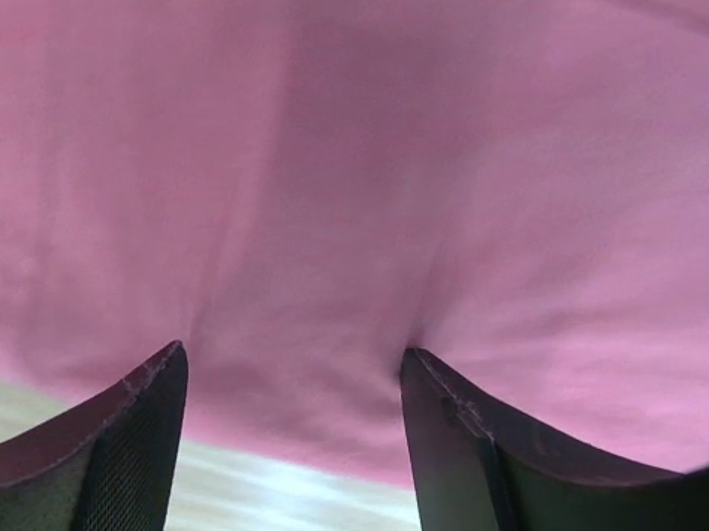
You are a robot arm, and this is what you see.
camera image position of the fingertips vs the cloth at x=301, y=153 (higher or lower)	lower
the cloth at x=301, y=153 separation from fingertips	2.1 in
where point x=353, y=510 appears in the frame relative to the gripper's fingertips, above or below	below
